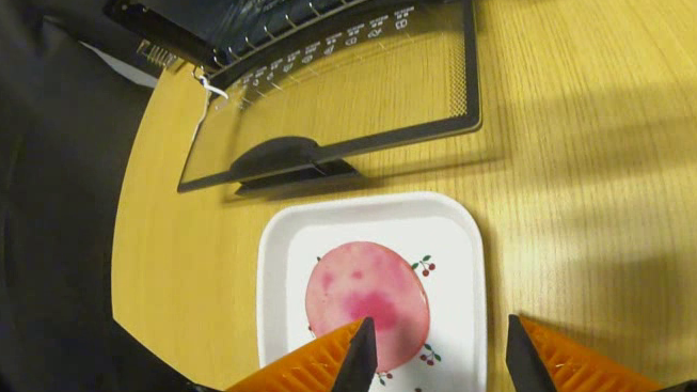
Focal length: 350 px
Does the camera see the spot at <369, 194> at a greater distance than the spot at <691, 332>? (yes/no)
yes
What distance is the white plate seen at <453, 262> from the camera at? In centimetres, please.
17.2
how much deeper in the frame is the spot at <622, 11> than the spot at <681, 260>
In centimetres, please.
3.2
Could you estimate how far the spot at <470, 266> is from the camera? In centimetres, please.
16.5
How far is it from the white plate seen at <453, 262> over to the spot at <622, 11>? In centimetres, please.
20.3
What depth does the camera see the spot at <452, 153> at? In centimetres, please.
18.7
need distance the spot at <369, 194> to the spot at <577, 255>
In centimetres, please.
12.8
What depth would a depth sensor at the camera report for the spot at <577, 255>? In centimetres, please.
13.5
